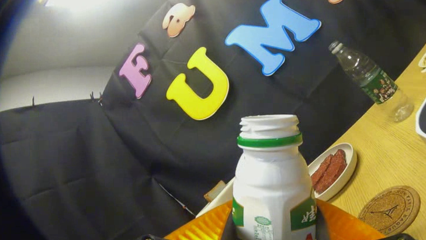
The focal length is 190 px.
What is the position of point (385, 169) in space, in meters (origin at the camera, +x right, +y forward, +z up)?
(0.219, 0.167, -0.077)

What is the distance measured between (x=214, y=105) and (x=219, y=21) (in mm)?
447

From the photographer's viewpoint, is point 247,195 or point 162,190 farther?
point 162,190

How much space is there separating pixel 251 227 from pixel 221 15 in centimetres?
92.8

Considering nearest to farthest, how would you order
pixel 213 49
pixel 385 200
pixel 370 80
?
1. pixel 385 200
2. pixel 370 80
3. pixel 213 49

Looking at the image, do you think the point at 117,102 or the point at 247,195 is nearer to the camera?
the point at 247,195

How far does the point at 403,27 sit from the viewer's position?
0.386 meters

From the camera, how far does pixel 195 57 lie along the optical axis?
843mm

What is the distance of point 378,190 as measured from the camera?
151 mm

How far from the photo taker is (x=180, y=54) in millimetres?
890

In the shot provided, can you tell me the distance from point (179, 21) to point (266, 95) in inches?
26.55

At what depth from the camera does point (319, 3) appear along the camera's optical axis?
0.564m

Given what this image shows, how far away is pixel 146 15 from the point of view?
1.042 meters

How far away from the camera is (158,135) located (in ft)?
3.117

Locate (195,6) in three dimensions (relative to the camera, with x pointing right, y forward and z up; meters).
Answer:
(-0.153, 0.858, 0.678)

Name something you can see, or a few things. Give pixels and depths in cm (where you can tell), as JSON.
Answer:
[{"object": "wooden table", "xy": [425, 187], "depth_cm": 8.2}, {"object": "white juice bottle", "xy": [273, 205], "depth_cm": 8.8}, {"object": "oval dish", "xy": [335, 169], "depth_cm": 27.3}, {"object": "round cork coaster", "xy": [390, 208], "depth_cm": 10.6}, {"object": "clear plastic water bottle", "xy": [372, 80]}]

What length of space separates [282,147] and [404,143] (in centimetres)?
23.4

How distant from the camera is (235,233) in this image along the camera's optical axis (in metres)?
0.105
